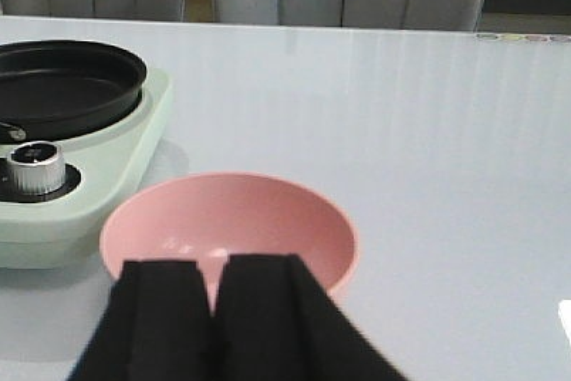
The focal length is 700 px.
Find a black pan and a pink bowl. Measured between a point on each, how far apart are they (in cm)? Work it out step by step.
Black pan: pixel (50, 90), depth ≈ 55.7 cm
Pink bowl: pixel (202, 218), depth ≈ 41.3 cm
Gap in the image plane ≈ 14.5 cm
Depth gap = 55.7 − 41.3 = 14.4 cm
Distance = √(gap in the image plane² + depth gap²) = √(14.5² + 14.4²) = 20.4 cm
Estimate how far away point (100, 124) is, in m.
0.477
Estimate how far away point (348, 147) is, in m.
0.584
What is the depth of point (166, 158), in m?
0.567
